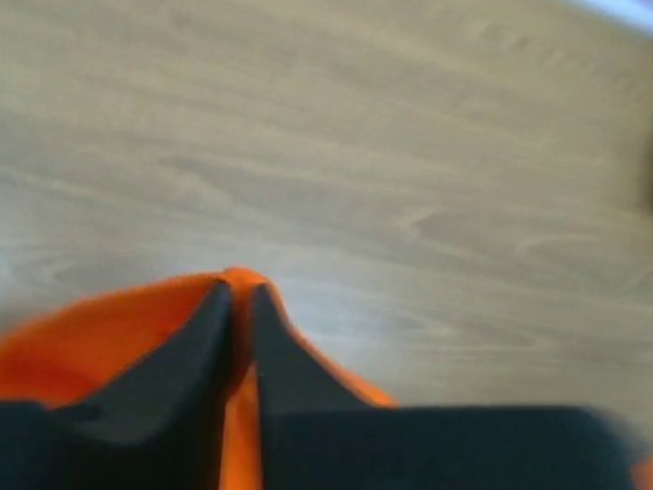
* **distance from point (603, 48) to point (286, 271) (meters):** 0.39
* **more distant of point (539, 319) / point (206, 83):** point (539, 319)
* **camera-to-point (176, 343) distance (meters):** 0.10
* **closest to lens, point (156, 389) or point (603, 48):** point (156, 389)
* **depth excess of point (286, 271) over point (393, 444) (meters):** 0.37
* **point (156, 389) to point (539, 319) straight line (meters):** 0.47
